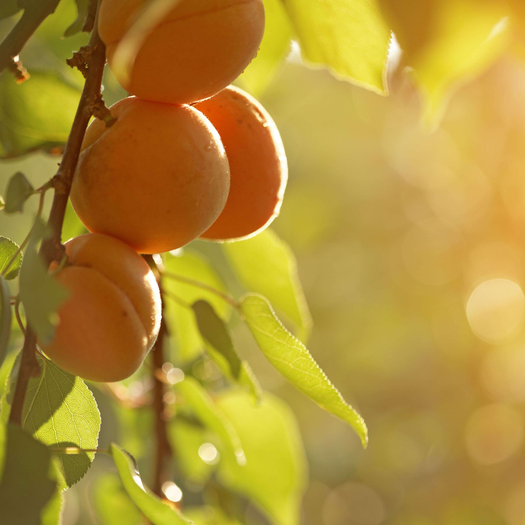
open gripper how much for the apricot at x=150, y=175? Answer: Roughly 4.4 cm.
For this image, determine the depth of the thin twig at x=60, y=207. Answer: Roughly 23.4 cm.
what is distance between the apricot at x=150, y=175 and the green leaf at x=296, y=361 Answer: Roughly 8.1 cm.
